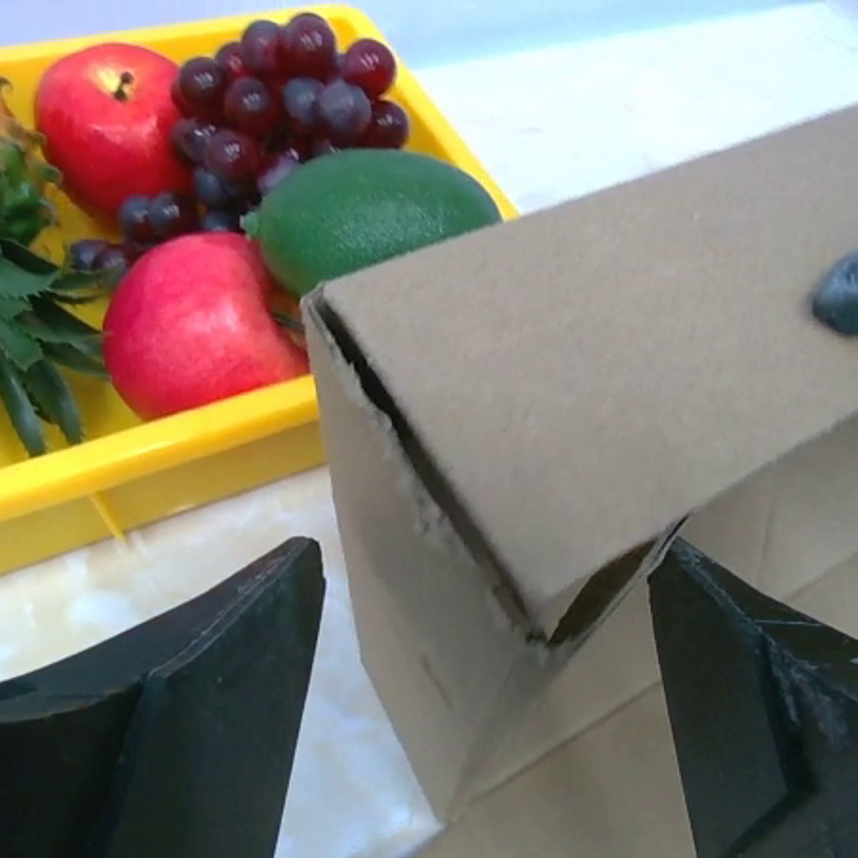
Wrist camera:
Input: Compared with the left side of the image, does the right side show more or less of the box near <626, 360>?
(A) less
(B) more
Output: (B)
Input: Which direction, right or left from the camera's perspective, does the green fruit near <351, 210> travel if someone pushes it directly away from the red apple near <195, 337>?
(A) right
(B) left
Output: (A)
Input: Which way do you tap the green fruit near <351, 210>, left or right in this view, to open the gap between it and the red apple near <195, 337>?
(A) left
(B) right
Output: (B)
Input: If the image were rotated 180 degrees, which side would the box near <626, 360> be on, right or left?
(A) left
(B) right
Output: (A)
